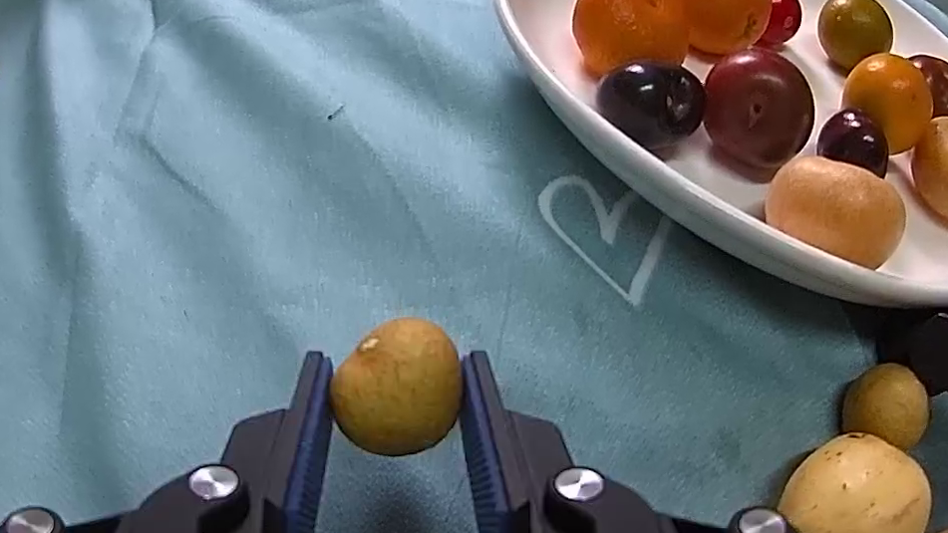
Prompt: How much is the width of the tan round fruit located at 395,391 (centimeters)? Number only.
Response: 2.5

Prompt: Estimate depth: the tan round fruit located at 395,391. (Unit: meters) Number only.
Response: 0.107

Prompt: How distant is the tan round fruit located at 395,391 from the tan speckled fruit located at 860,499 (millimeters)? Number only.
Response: 103

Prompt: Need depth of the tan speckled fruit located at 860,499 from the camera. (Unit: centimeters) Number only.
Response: 9.0

